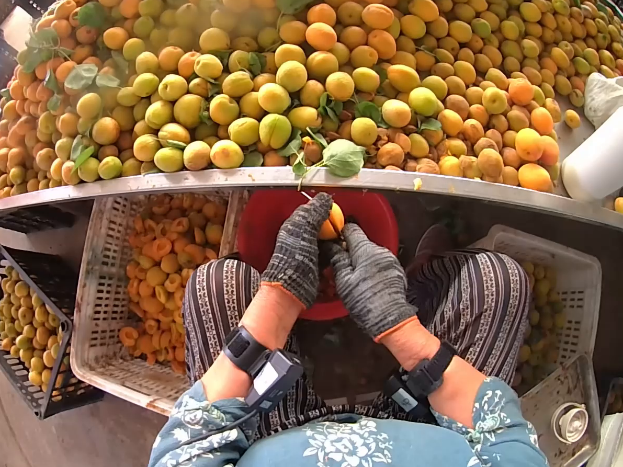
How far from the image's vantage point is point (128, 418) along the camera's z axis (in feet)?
2.483

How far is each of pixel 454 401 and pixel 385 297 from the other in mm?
141

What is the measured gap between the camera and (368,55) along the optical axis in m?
0.444

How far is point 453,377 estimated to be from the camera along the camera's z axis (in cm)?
30.3

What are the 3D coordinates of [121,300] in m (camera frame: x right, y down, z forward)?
(-0.502, 0.170, 0.736)

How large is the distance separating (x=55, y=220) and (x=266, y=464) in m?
1.117

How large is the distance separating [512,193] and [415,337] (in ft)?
0.878

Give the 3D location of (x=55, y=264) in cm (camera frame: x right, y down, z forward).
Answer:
(-90.2, 8.2, 87.8)

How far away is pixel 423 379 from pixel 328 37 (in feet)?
1.533

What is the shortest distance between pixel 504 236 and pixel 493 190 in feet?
0.736

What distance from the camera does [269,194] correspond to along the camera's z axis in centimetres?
62.6

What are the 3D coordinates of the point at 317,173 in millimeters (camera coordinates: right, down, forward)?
(9, -78, 419)

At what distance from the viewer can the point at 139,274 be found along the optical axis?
718 millimetres

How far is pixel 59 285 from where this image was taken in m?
0.768

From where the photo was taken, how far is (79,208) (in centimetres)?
88.4

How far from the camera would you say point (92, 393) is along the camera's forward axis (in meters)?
0.729

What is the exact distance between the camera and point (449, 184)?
400 millimetres
